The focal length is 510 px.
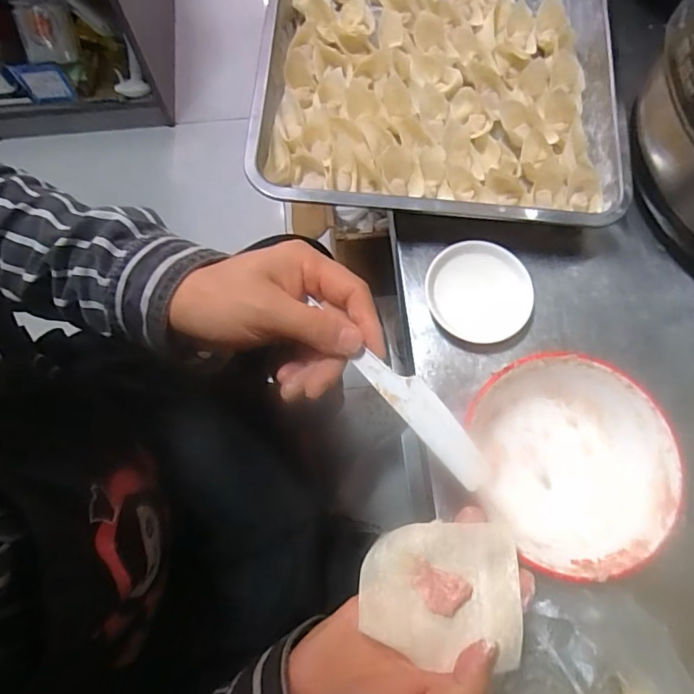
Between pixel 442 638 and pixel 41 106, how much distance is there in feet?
4.493

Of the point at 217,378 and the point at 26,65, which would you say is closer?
the point at 217,378

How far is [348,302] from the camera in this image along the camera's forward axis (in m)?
0.314

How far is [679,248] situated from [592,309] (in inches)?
3.85

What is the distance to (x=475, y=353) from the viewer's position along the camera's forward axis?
0.452 metres

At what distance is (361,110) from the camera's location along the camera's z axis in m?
0.497

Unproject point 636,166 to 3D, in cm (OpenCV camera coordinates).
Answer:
(27.8, -17.3, 49.3)

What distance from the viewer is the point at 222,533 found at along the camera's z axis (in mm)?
476

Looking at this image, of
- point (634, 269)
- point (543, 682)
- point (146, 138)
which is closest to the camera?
point (543, 682)

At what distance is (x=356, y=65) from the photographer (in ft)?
1.656

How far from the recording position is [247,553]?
0.470m

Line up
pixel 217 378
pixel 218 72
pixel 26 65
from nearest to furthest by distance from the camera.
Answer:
pixel 217 378 < pixel 26 65 < pixel 218 72

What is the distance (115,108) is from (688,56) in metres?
1.219

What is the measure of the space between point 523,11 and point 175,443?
0.563m

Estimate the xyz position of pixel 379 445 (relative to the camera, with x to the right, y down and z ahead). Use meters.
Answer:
(0.061, 0.186, 0.970)

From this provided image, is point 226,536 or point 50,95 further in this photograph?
point 50,95

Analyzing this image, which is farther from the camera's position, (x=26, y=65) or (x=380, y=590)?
(x=26, y=65)

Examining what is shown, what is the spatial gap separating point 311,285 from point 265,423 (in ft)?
0.869

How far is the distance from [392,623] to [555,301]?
12.11 inches

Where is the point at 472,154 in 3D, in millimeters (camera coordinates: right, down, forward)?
(120, -185, 492)

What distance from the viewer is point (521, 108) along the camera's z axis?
48.9 cm

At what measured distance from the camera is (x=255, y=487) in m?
0.506

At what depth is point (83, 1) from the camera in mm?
1119
